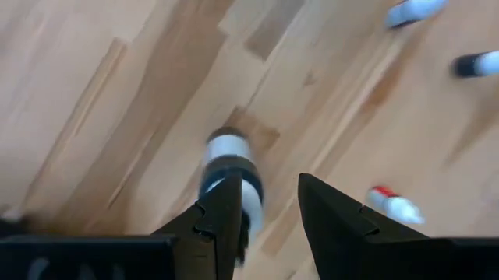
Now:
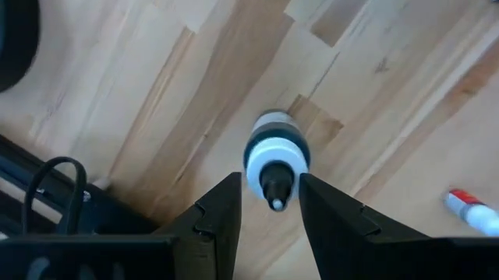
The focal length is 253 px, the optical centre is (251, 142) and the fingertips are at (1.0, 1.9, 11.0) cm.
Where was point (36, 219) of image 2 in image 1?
out of view
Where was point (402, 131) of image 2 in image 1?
[331, 138]
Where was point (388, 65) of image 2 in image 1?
[315, 78]
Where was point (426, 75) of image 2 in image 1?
[347, 86]
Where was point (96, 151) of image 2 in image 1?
[4, 179]
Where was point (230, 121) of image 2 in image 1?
[168, 135]
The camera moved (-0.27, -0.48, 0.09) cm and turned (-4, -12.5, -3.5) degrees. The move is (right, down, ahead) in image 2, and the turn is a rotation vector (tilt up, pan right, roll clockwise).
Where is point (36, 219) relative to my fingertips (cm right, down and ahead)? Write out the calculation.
In image 1: out of view, so can't triangulate
Estimated depth ≈ 23.0 cm
Right of the camera ≈ -19.8 cm
Down from the camera ≈ 7.1 cm
Offset = (right, down, depth) - fingertips = (-19.8, 7.1, 23.0) - (1.0, 1.9, 11.0) = (-20.8, 5.2, 12.0) cm
Between the fingers? no
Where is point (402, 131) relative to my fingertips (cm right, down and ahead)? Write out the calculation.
In image 1: (331, 138)
Lens distortion: small
Without the rotation = (331, 138) rotated by (4, 12.5, 3.5) degrees = (398, 126)
Shift in y = 126 - 131 = -5 px, too small to triangulate
Estimated depth ≈ 20.0 cm
Right of the camera ≈ 12.1 cm
Down from the camera ≈ -0.9 cm
Offset = (right, down, depth) - fingertips = (12.1, -0.9, 20.0) - (1.0, 1.9, 11.0) = (11.1, -2.8, 9.0) cm
Between the fingers? no
